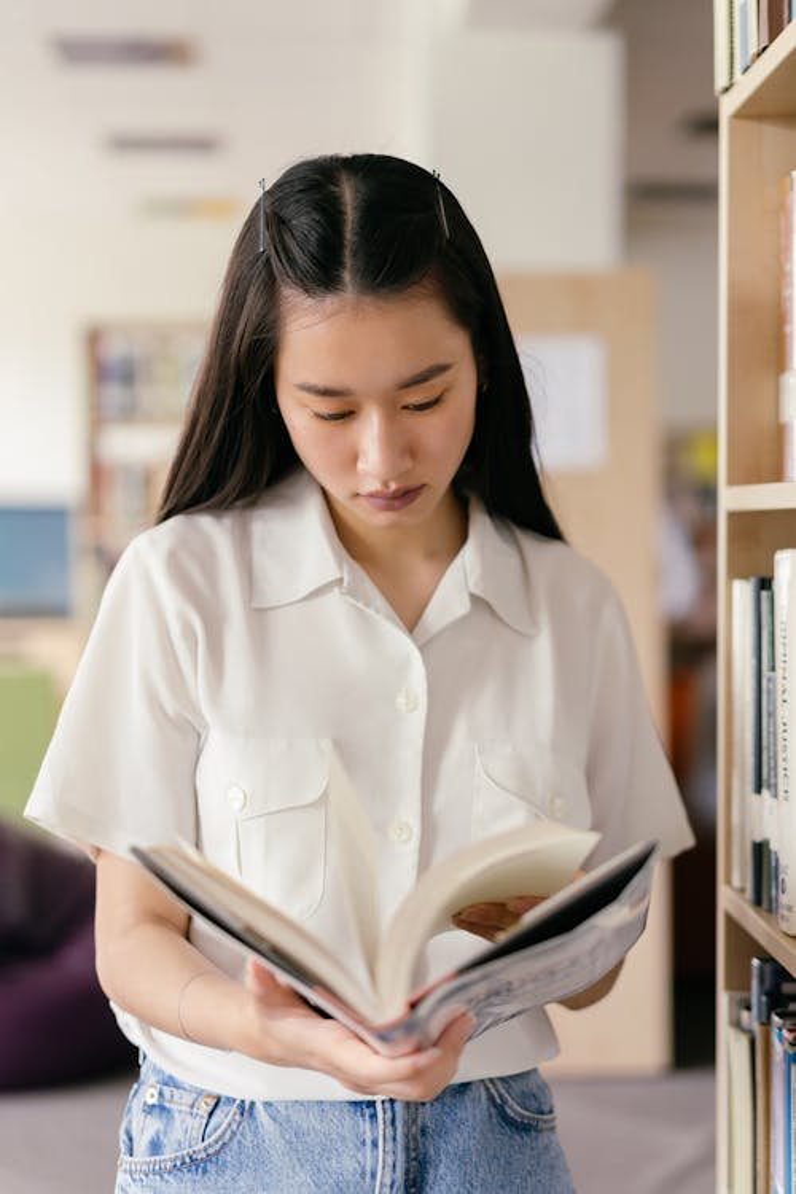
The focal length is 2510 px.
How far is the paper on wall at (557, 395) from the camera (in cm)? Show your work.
Endpoints: (561, 334), (569, 471)
Real size: about 22.9 cm
Apparent size = sqrt((569 - 561)^2 + (471 - 334)^2) = 137 px
Distance = focal length * real size / apparent size = 2510 * 22.9 / 137 = 419.6 cm
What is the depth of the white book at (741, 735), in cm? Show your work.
Endpoints: (741, 579), (739, 891)
Real size: about 23.6 cm
Apparent size = sqrt((741 - 739)^2 + (891 - 579)^2) = 312 px
Distance = focal length * real size / apparent size = 2510 * 23.6 / 312 = 189.9 cm
